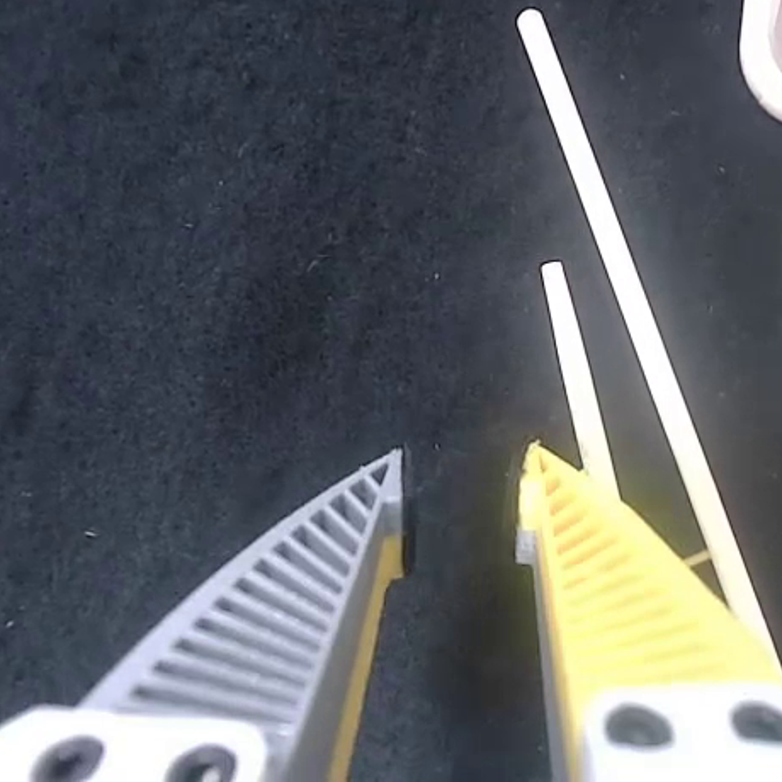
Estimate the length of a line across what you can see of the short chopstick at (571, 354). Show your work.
Actual size ≈ 4.6 cm
Endpoints: (549, 262), (601, 478)
Size in the image = √((601 − 549)² + (478 − 262)²) = 222 px
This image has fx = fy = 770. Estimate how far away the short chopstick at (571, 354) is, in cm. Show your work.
Distance = focal length × actual size ÷ size in the image = 770 × 4.6 ÷ 222 = 16.0 cm
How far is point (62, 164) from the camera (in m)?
0.168
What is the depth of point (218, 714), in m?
0.082
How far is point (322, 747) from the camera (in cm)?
8.7
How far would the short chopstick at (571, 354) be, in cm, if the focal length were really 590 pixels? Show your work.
Distance = focal length × actual size ÷ size in the image = 590 × 4.6 ÷ 222 = 12.2 cm
